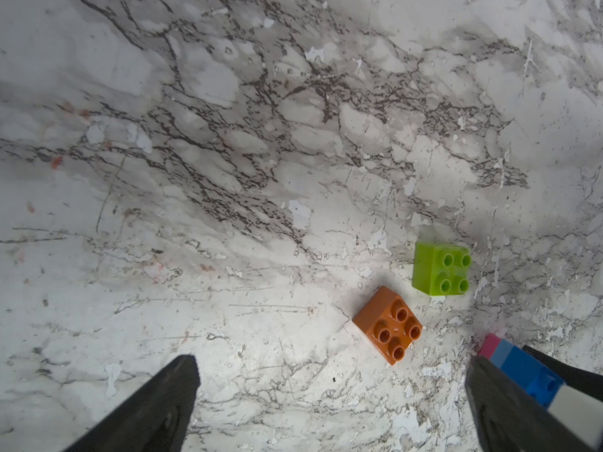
How much jaw opening does the lime green brick @ <442, 261> require (inches)? Format: JSON
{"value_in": 1.5}
Where along the depth axis is the lime green brick @ <442, 261>, counting from the camera (inches)? Format: JSON
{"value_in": 7.2}
